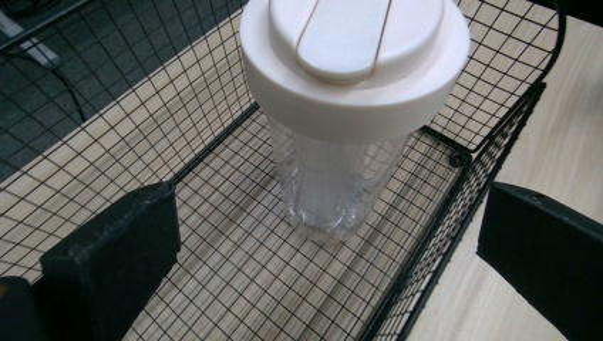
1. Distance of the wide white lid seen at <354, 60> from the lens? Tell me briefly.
3.7 inches.
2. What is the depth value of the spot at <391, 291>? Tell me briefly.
It's about 9.1 inches away.
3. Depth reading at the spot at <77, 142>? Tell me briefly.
12.1 inches or so.
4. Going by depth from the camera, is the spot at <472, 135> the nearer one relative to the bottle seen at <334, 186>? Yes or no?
no
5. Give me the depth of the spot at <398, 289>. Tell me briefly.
That's 9.0 inches.
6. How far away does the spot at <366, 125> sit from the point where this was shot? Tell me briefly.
Depth: 4.0 inches.
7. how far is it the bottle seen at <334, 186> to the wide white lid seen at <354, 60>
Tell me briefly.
Close to 2.7 inches.
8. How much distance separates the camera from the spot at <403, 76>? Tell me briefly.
About 3.9 inches from the camera.
